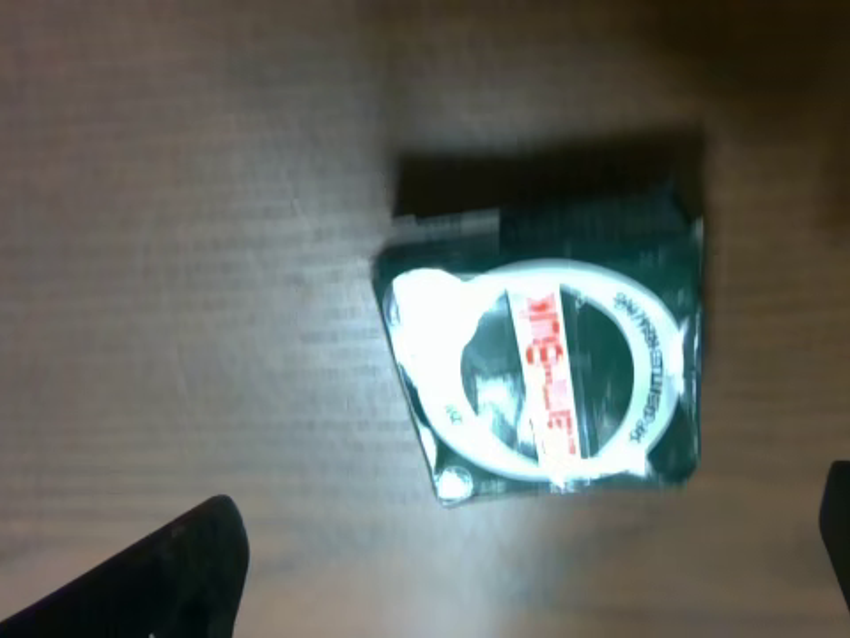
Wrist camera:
> Operator question: how far should I jog the arm left/right and up/down to center on the dark green packet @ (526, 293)?
A) right: 0.3 cm, then down: 3.0 cm
B) right: 0.3 cm, then up: 3.0 cm
B
> In the direction the fingers point, how far is the dark green packet ahead of the jaws?
A) 29.4 cm
B) 6.2 cm
C) 2.8 cm
D) 13.5 cm
C
